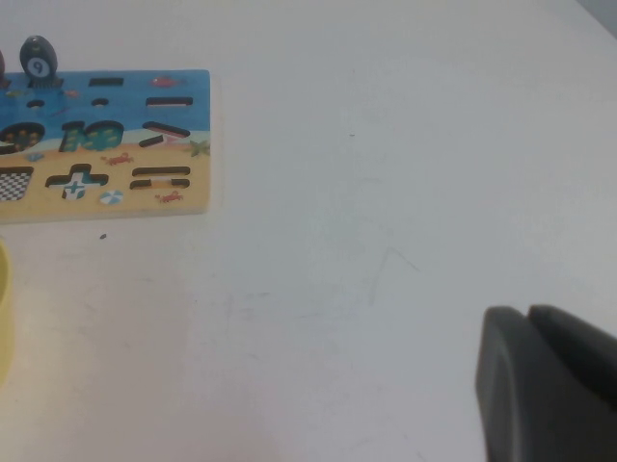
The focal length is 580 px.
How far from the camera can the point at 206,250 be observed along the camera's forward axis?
31.7 cm

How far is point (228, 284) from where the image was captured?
0.298m

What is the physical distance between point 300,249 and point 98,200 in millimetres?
125

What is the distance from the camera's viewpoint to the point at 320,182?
36.5 centimetres

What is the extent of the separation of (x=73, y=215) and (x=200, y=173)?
0.078m

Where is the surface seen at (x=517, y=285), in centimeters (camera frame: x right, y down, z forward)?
(11.1, 2.5, 30.0)

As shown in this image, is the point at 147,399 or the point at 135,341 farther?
the point at 135,341

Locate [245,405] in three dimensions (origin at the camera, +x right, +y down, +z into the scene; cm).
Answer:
(-2.3, 7.1, 24.6)

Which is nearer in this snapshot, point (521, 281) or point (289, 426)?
point (289, 426)

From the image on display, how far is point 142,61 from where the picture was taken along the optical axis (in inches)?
19.24

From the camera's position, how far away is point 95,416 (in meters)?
0.242

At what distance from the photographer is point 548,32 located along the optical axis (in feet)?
1.777

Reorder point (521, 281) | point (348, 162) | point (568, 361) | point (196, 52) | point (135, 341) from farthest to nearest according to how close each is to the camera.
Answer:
point (196, 52), point (348, 162), point (521, 281), point (135, 341), point (568, 361)

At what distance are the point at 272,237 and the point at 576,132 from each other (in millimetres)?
238

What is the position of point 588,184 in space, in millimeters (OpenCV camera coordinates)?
(179, -33, 367)

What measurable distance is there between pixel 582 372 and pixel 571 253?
251 mm

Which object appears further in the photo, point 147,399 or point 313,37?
point 313,37

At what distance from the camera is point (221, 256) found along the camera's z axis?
1.028 ft

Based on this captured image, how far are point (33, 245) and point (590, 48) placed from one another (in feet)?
1.571

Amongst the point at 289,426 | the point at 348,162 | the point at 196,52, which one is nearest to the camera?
the point at 289,426

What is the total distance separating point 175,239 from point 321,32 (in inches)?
11.79

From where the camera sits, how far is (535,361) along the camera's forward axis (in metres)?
0.091

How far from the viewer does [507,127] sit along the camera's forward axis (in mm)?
416
